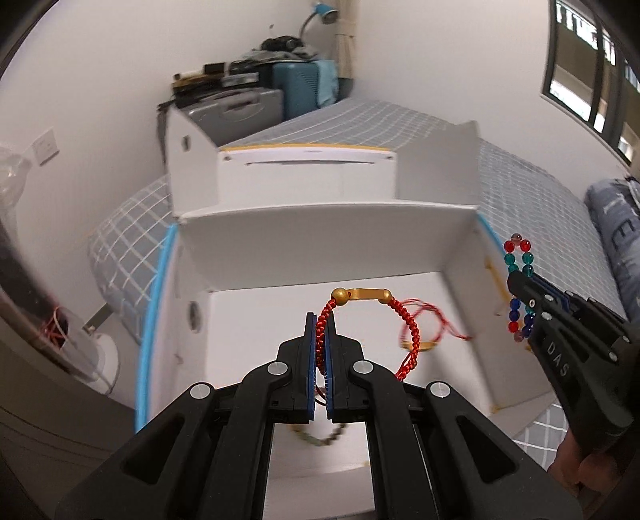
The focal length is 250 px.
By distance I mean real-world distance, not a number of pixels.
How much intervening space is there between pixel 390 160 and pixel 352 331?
0.351 metres

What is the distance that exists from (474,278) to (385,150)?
0.311 m

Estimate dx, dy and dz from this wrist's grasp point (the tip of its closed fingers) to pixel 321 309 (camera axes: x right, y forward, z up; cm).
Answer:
(0.4, 15.6, -2.0)

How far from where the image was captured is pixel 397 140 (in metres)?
0.787

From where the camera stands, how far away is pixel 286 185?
1.403ft

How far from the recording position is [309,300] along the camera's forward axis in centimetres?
29.4

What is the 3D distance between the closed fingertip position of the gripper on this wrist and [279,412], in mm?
71

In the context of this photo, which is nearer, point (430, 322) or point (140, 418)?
point (140, 418)

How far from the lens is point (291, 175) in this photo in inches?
16.73

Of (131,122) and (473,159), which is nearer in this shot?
(473,159)

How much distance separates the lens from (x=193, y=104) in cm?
60.1

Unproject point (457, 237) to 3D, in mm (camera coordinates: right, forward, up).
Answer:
(180, 281, 34)

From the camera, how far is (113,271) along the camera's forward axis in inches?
12.01

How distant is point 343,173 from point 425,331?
31.3 centimetres

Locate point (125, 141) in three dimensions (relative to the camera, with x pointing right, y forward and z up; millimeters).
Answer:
(-678, 581, 427)

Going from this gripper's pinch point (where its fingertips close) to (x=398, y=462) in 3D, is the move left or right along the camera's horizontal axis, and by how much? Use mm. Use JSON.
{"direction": "right", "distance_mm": 18}

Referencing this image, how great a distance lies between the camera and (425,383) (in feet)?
0.763

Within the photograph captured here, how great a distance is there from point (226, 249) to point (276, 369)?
0.191 meters

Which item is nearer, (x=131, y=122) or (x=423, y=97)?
(x=131, y=122)

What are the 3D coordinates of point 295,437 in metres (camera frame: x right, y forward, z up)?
(-0.022, 0.193, -0.167)

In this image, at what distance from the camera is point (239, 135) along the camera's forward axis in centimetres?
73.8

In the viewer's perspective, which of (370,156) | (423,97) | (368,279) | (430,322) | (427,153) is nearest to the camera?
(430,322)

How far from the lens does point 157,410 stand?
0.113 metres

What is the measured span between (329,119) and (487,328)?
0.902 metres

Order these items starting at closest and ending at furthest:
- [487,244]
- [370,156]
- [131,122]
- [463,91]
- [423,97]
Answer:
[487,244] < [370,156] < [131,122] < [463,91] < [423,97]

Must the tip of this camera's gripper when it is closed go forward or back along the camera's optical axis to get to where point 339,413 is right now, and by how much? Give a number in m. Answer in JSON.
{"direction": "back", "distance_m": 0.068}

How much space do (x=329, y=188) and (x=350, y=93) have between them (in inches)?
42.39
